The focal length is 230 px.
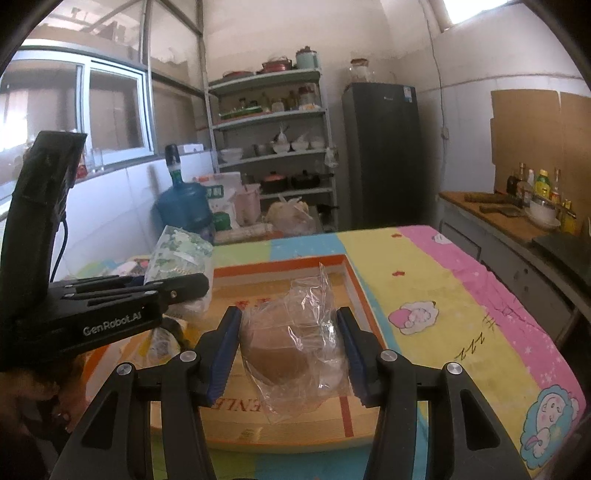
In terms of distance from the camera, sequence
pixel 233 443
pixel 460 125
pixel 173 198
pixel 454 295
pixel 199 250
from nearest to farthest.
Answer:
1. pixel 233 443
2. pixel 199 250
3. pixel 454 295
4. pixel 173 198
5. pixel 460 125

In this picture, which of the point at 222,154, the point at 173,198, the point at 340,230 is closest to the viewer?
the point at 173,198

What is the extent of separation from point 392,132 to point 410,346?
1760 mm

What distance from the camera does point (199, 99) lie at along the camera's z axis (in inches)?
67.27

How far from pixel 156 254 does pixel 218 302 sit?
141 mm

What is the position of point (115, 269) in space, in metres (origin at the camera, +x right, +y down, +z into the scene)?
(-0.289, 0.027, 0.292)

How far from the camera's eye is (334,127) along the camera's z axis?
1895 mm

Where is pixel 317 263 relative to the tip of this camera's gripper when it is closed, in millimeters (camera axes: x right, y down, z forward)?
(34, -23, 169)

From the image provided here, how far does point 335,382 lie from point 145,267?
32.8cm

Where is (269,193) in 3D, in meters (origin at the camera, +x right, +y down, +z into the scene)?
(-0.180, -0.508, 1.912)

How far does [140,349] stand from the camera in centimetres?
17.3

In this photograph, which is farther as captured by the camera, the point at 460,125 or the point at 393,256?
the point at 460,125

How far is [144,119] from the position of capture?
36.22 inches

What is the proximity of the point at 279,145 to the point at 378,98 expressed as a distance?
90.2cm

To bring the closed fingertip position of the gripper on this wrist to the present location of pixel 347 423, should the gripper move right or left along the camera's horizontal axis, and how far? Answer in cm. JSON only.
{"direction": "right", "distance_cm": 4.0}

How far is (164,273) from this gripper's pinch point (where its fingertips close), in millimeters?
101

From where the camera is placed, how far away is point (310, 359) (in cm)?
9.2

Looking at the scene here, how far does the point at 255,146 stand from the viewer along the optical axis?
185.2cm

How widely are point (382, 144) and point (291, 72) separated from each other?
3.116ft

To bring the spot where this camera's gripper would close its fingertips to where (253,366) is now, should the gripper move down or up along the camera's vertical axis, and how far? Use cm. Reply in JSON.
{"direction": "down", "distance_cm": 1.8}

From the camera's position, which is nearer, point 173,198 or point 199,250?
point 199,250

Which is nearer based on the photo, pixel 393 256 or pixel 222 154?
pixel 393 256

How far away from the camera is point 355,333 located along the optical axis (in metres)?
0.09

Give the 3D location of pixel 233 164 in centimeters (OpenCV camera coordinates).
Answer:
(-48.5, -75.3, 179.3)

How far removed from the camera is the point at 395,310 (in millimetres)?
231

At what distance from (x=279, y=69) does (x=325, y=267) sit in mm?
1946

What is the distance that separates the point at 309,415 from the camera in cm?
14.0
